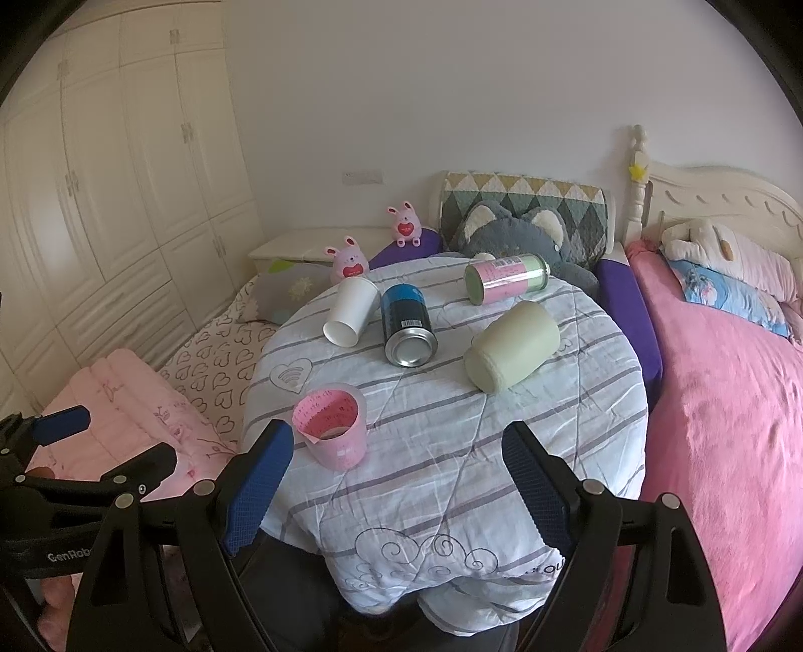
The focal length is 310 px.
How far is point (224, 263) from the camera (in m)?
1.802
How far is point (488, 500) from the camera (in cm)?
23.8
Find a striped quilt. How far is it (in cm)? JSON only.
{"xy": [430, 514], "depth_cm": 23.9}
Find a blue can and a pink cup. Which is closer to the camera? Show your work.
Blue can: at (411, 345), depth ≈ 36.7 cm
Pink cup: at (330, 417), depth ≈ 31.1 cm
Compare the depths: 31.1 < 36.7
Closer to the camera: pink cup
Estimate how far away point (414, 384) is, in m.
0.367
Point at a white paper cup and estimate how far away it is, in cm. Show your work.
Location: (358, 295)
Edge pixels: (339, 346), (365, 278)
Apparent size = √((365 - 339)² + (346 - 278)²) = 73 px
Real size ≈ 10.6 cm
Distance from the camera = focal length · real size / apparent size = 310 · 10.6 / 73 = 45.0 cm
